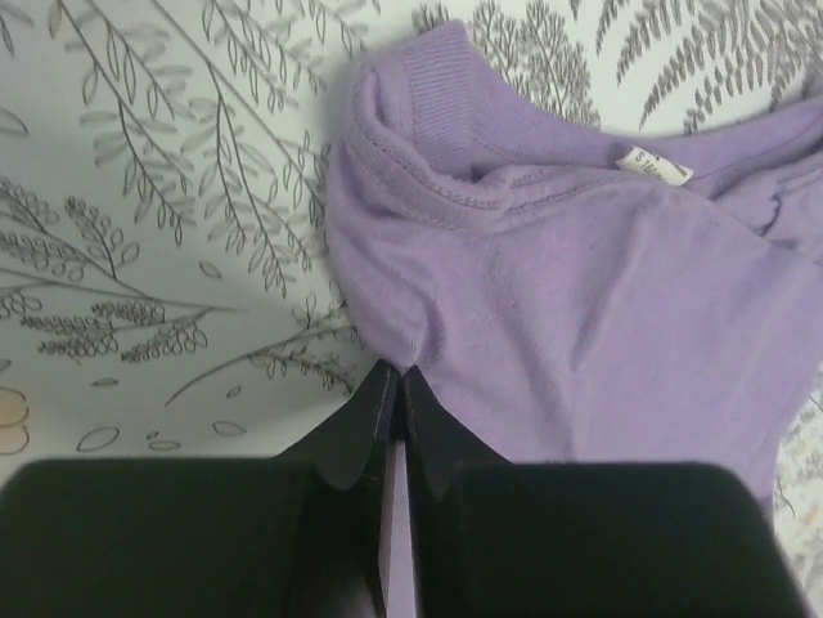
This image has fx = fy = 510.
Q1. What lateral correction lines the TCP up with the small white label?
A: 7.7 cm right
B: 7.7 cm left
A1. A

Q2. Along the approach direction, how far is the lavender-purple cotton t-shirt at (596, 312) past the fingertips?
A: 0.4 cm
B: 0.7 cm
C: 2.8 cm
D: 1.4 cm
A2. C

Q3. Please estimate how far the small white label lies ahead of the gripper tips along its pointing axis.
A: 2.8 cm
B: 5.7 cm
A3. B

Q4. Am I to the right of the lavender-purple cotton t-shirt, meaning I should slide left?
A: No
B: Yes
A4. A

